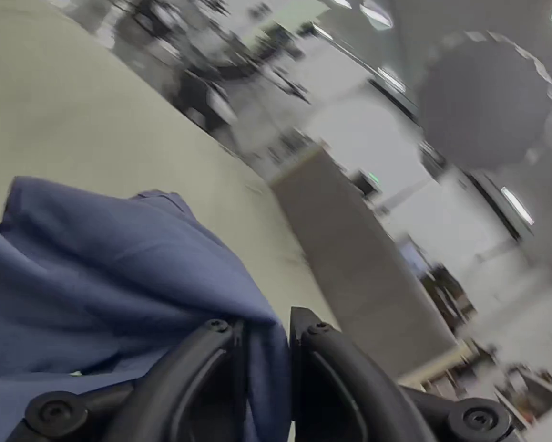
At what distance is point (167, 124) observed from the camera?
0.74 meters

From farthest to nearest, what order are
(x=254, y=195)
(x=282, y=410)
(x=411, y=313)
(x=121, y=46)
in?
(x=121, y=46) > (x=254, y=195) > (x=411, y=313) > (x=282, y=410)

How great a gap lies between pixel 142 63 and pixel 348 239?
2475 millimetres

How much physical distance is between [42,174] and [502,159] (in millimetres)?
1691

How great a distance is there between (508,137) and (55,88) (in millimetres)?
1745

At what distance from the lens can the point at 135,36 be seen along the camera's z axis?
232.8 cm

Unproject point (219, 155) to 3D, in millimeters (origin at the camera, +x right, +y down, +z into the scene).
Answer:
(-218, -248, 1004)

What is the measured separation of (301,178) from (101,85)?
3.219 feet

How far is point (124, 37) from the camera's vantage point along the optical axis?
2.03 m

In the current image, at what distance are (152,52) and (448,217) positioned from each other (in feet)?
21.39

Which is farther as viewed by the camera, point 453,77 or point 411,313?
point 453,77

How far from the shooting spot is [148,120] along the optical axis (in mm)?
636

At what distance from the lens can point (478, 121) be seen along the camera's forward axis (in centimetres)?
110.5

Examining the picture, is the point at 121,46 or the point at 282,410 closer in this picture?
the point at 282,410

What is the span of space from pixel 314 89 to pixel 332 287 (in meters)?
2.51

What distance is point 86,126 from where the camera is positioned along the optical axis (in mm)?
396

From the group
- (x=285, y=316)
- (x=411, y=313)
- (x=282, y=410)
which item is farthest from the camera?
(x=411, y=313)

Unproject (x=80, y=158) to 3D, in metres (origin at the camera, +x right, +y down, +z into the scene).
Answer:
(-0.313, -0.093, 0.353)

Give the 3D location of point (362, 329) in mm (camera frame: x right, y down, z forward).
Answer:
(328, 419, 955)

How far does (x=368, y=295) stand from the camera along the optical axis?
3.241 feet

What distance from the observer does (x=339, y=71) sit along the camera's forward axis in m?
2.76

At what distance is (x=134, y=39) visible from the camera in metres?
2.25

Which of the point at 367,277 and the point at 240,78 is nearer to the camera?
the point at 367,277
